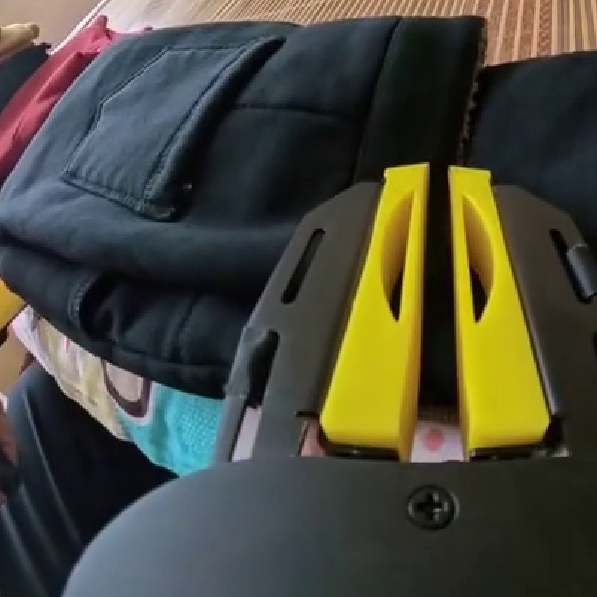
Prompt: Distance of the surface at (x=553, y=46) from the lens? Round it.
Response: Somewhere near 19cm.

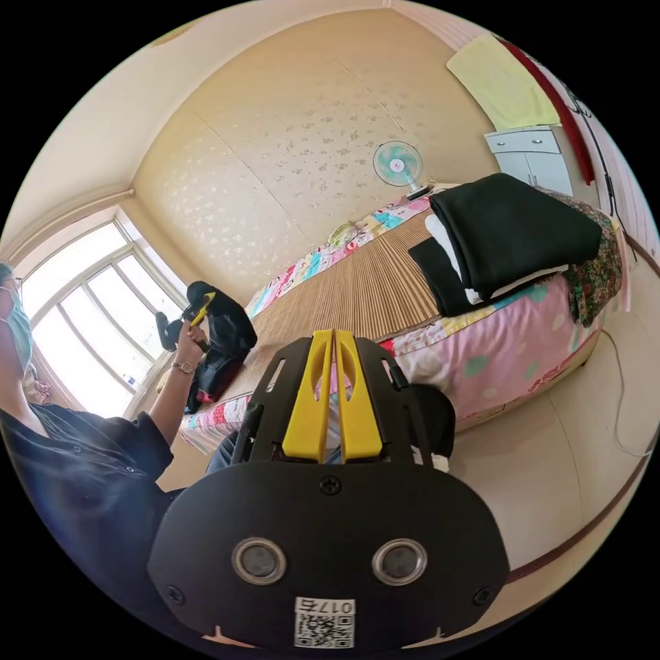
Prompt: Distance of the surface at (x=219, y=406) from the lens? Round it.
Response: Somewhere near 69cm.

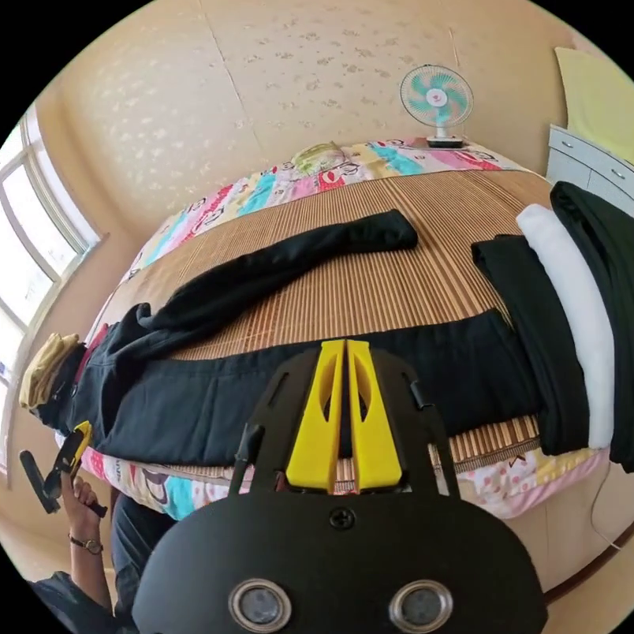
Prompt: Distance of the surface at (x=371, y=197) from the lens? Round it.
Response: Somewhere near 62cm.

